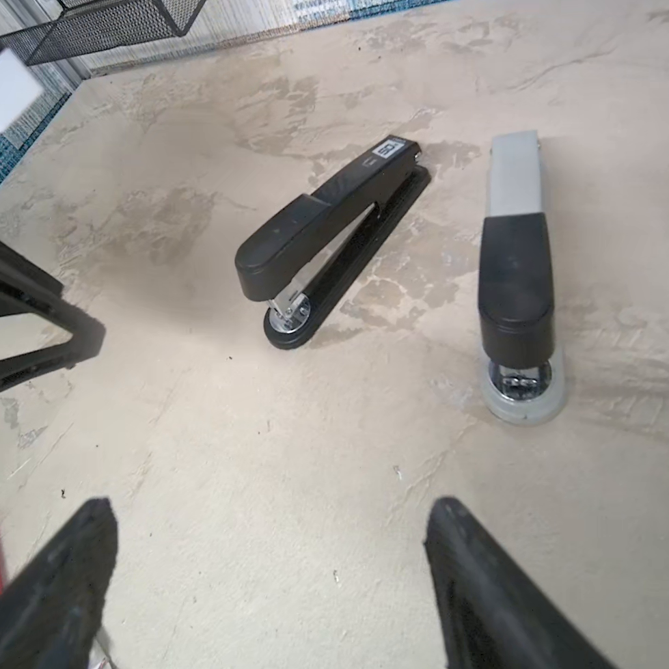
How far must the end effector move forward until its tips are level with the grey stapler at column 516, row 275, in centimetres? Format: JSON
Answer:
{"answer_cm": 10.5}
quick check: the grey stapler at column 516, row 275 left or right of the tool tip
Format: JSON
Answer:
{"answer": "right"}
